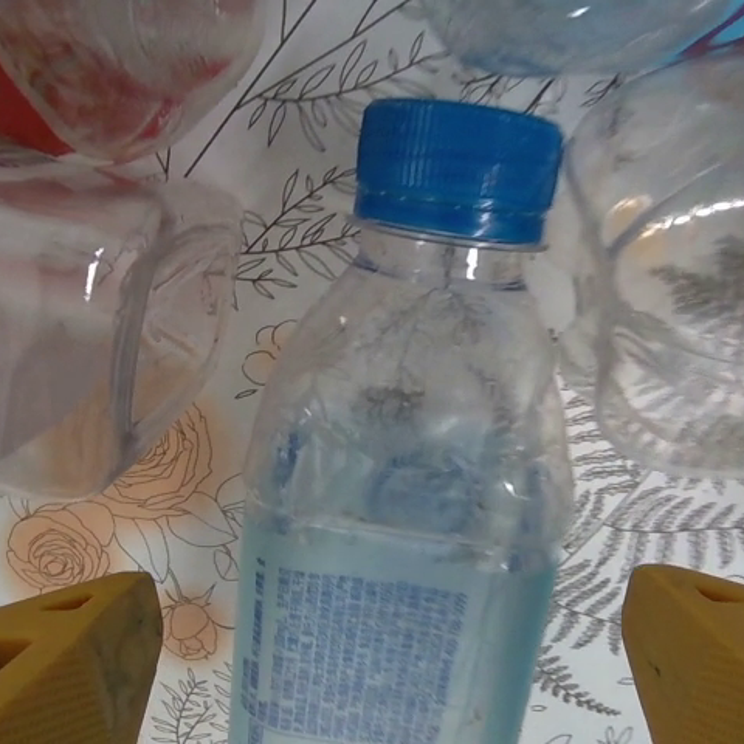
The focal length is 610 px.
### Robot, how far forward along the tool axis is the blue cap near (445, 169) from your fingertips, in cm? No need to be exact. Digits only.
2

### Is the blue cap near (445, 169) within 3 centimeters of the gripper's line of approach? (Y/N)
N

